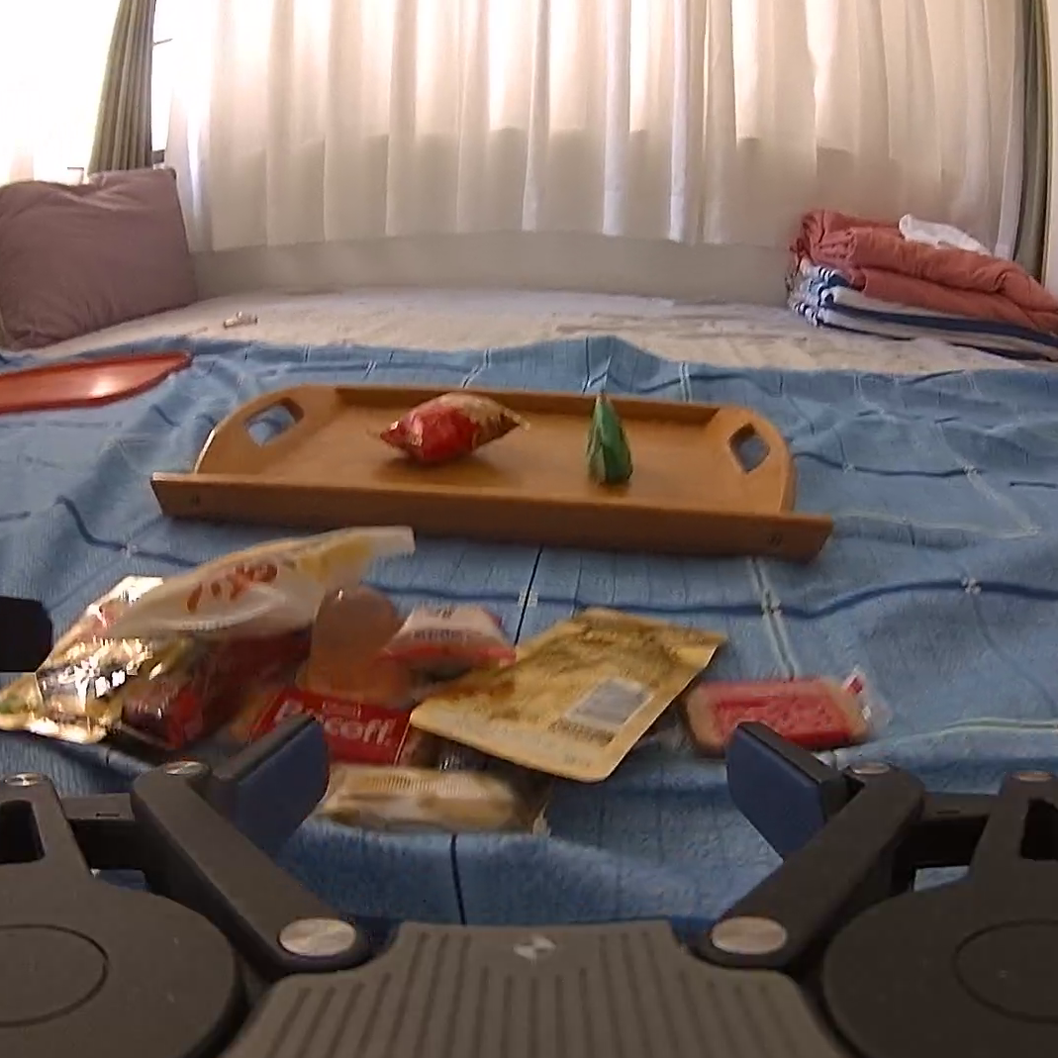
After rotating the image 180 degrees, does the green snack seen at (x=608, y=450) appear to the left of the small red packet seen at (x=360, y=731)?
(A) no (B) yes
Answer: (B)
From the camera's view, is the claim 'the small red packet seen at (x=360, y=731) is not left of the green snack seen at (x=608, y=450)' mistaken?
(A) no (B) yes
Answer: (B)
